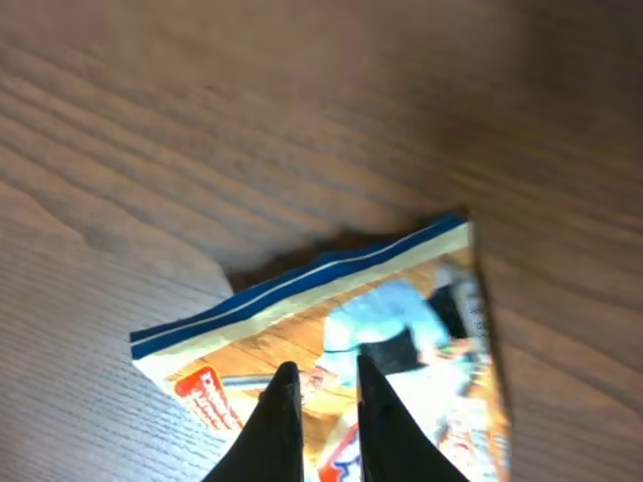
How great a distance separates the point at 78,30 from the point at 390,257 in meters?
0.17

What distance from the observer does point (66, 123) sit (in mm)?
194

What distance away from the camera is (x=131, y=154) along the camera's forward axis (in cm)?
19.2

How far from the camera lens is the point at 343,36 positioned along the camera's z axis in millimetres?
180

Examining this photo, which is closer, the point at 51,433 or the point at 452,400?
the point at 452,400

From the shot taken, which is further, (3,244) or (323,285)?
(3,244)

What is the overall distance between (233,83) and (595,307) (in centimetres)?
17.8

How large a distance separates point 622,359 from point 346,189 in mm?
134

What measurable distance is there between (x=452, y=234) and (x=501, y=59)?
7.4 centimetres

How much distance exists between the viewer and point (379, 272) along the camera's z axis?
0.17 metres

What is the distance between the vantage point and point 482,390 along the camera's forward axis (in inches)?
6.95

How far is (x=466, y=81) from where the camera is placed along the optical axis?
0.580ft

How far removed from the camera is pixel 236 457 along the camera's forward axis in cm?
6.0

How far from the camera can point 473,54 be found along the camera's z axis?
0.577 feet

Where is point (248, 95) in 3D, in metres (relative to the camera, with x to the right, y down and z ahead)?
(-0.031, -0.062, 0.186)

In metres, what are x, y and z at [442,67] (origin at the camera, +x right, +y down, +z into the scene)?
(0.050, -0.071, 0.177)

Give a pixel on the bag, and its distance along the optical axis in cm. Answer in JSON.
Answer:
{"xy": [344, 315], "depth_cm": 16.3}
